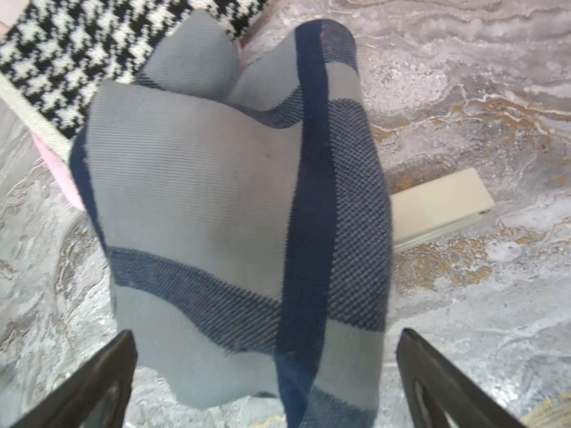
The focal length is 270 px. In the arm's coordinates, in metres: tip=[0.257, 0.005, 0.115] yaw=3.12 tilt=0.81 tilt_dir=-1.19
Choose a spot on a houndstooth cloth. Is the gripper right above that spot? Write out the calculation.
Houndstooth cloth: pixel (106, 5)
Spot straight below the gripper: (328, 309)
Gap right in the image ~ -0.159 m
Gap up in the image ~ 0.227 m
Image right, in the arm's axes = (cos(yaw), sin(yaw)) = (cos(3.12), sin(3.12)) = (-1.000, 0.022)
Image up, in the arm's axes = (-sin(yaw), cos(yaw)) = (-0.022, -1.000)
Move = gap right * image right + gap up * image up = -0.159 * (-1.000, 0.022) + 0.227 * (-0.022, -1.000) = (0.154, -0.230) m
New position = tip + move = (0.257, 0.005) + (0.154, -0.230) = (0.411, -0.225) m
Length of the move = sqrt(0.154**2 + (-0.230)**2) = 0.277 m
Lined up (within 0.02 m)? 0.277 >= 0.02, so no
